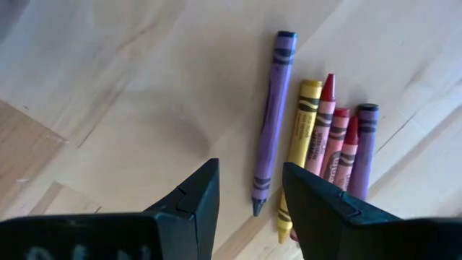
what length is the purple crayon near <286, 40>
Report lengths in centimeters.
9.2

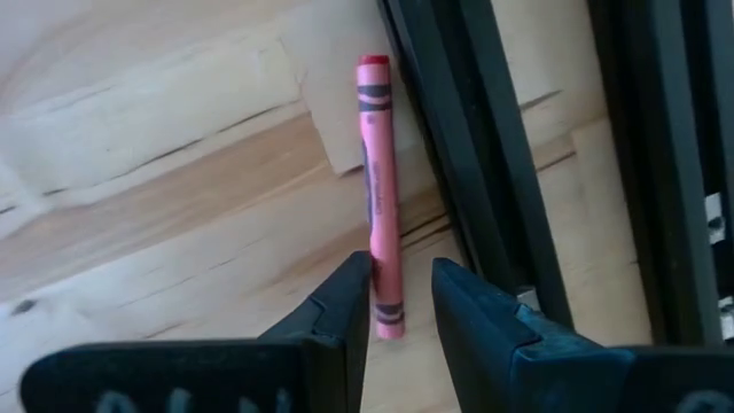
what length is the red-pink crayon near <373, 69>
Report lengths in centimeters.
8.0

